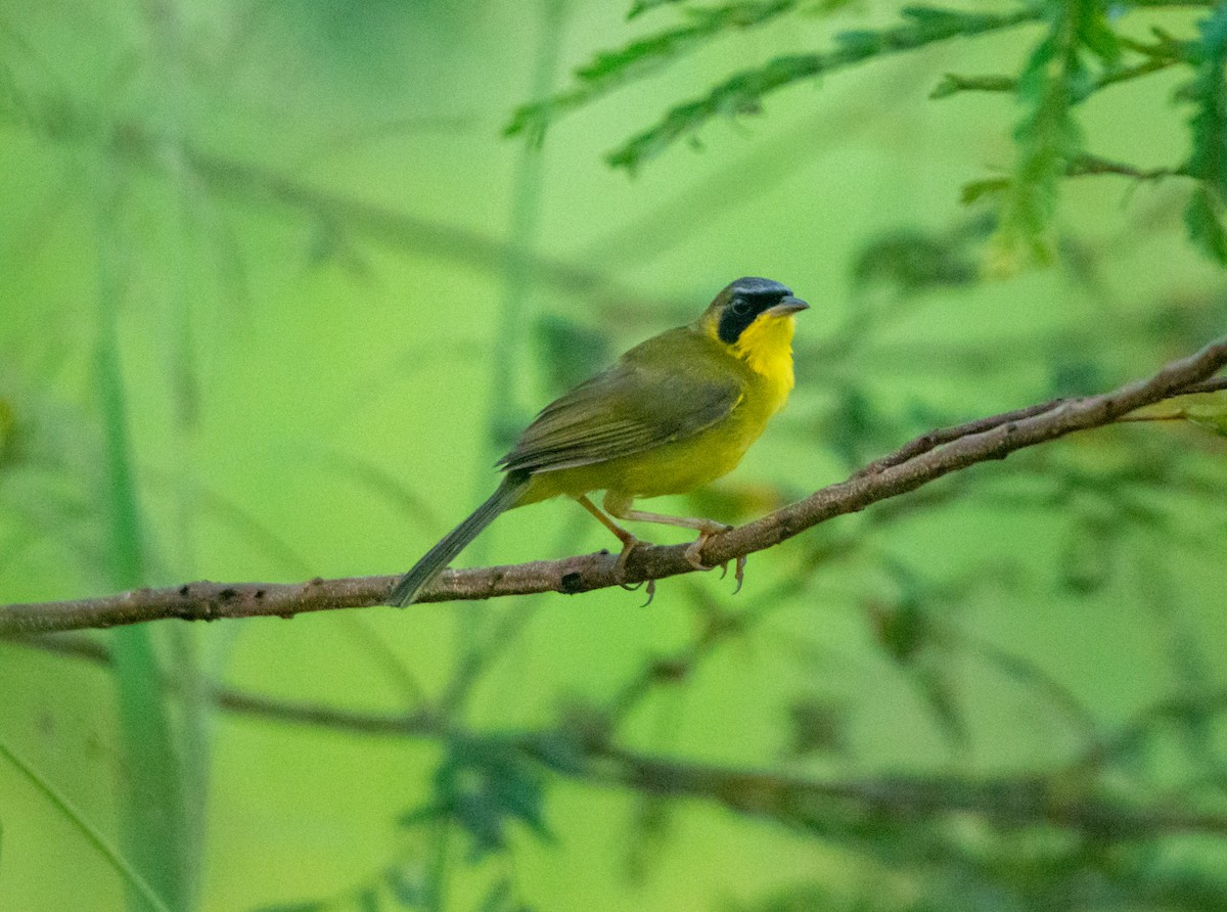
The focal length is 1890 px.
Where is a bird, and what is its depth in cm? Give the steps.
Location: (649, 427)
Opposite edges: (392, 604), (808, 306)
Span in pixels = √((808 - 392)² + (604 - 306)²) = 512 px
Real span ≈ 12.5 cm
Distance = focal length · real span / span in pixels = 1890 · 12.5 / 512 = 46.1 cm
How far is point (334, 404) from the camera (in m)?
0.635
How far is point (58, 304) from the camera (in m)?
0.556
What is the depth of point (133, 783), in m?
0.424
